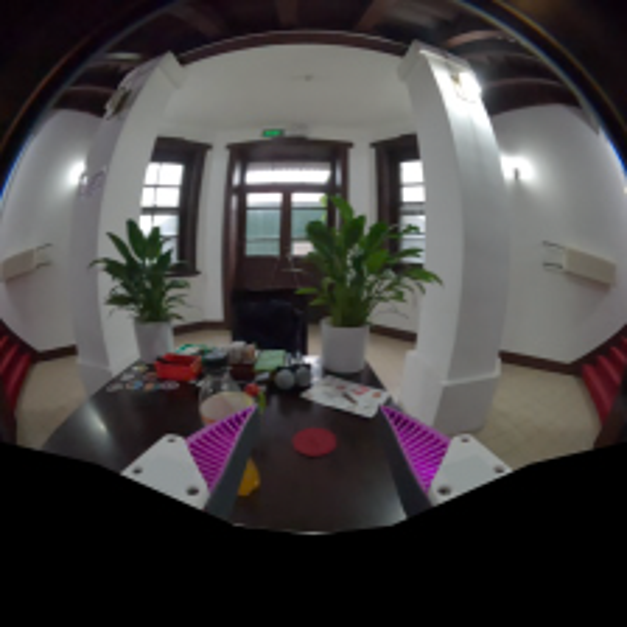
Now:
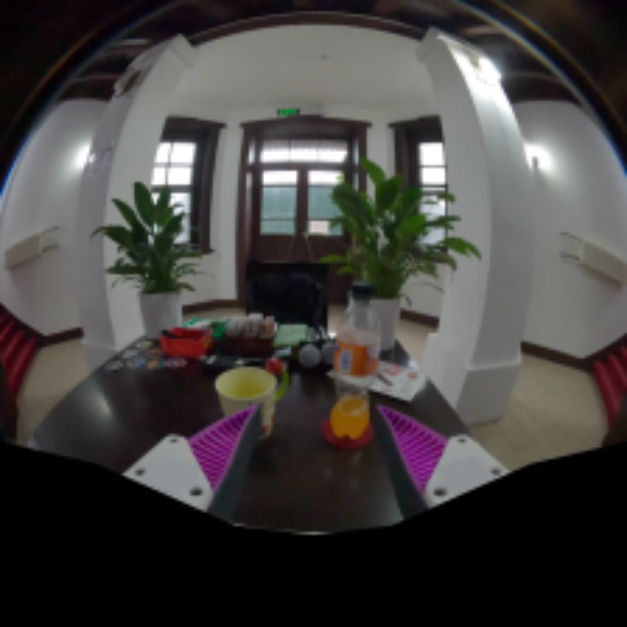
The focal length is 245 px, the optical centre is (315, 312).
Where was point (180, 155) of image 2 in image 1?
[168, 176]
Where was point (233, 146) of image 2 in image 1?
[219, 168]
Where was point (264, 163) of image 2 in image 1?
[249, 185]
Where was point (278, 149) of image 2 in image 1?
[263, 171]
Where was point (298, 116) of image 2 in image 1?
[282, 137]
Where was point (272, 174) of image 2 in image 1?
[257, 196]
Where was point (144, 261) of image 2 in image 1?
[138, 293]
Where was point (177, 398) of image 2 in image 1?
[173, 416]
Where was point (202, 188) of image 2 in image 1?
[189, 210]
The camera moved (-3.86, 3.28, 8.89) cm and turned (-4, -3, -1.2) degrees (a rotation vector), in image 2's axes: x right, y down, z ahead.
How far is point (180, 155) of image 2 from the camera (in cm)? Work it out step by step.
Same point in image 1: (168, 176)
Lens distortion: too large to triangulate
Depth by eye ≈ 263.9 cm
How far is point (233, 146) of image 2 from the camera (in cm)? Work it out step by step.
Same point in image 1: (219, 168)
Lens distortion: too large to triangulate
Depth by eye ≈ 285.1 cm
